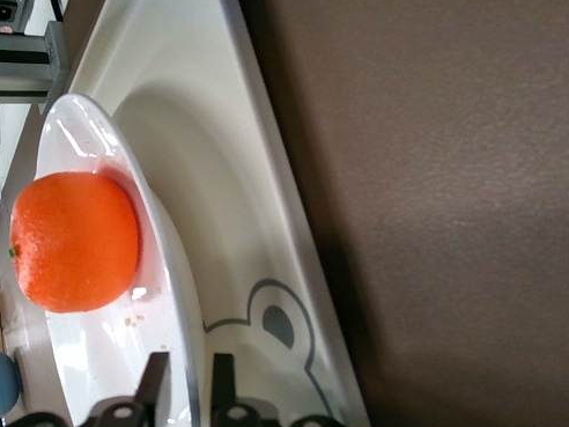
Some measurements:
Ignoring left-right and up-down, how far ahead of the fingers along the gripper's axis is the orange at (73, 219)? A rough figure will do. 4 cm
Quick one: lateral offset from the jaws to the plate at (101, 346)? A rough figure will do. left by 6 cm
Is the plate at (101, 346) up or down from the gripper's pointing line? down
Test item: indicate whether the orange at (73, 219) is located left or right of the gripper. left
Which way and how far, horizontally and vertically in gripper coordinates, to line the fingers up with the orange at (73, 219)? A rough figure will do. left by 6 cm, then up by 5 cm
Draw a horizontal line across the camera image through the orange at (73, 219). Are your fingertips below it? yes
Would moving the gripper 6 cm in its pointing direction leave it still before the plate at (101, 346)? yes
